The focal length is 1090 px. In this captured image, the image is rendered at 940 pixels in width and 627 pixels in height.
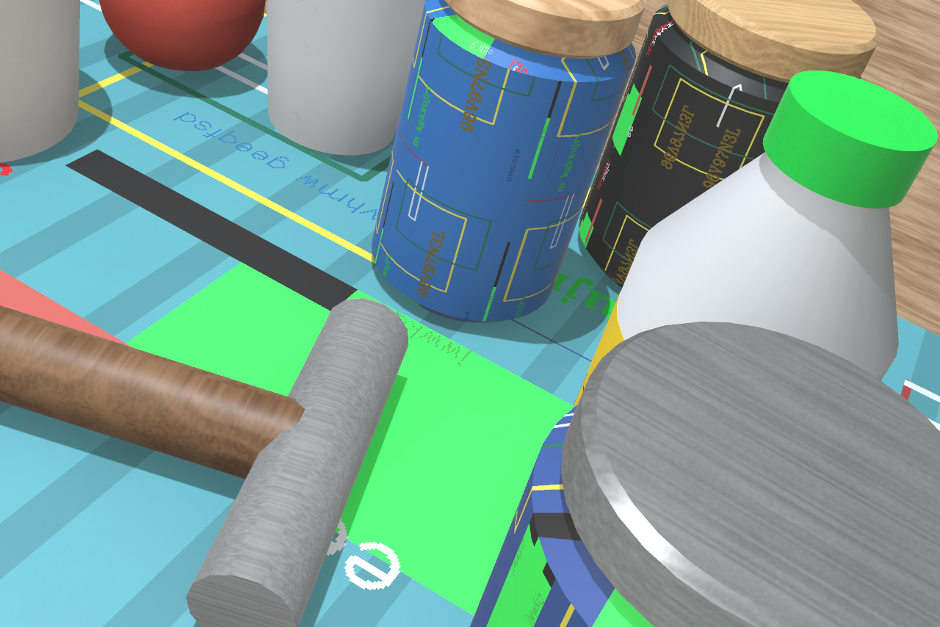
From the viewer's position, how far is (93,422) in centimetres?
28.9

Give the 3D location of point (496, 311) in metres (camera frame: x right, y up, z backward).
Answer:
(0.009, 0.001, -0.369)

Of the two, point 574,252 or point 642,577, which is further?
point 574,252

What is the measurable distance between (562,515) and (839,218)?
0.085 metres

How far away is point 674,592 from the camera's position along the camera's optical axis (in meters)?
0.153

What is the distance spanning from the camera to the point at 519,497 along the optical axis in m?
0.320

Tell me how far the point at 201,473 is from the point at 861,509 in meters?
0.188

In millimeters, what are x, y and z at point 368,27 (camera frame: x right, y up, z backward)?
(-37, 105, -399)

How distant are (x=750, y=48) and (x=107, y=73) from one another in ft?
0.852

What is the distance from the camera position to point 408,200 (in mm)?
354

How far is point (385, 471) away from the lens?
31.6 centimetres

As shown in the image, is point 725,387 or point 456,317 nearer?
point 725,387

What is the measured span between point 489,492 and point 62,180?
0.630ft

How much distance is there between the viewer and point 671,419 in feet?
0.571

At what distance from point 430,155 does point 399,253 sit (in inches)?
1.61

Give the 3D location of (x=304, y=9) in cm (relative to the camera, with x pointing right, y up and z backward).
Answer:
(-6.1, 11.2, -39.9)

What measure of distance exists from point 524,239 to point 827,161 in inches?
6.09

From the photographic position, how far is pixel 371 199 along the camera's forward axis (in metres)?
0.422

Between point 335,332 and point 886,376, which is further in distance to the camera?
point 886,376

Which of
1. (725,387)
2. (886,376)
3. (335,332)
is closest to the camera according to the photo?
(725,387)

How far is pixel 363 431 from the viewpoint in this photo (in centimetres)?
29.7

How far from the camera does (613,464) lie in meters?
0.163

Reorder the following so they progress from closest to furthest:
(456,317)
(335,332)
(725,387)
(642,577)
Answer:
(642,577), (725,387), (335,332), (456,317)
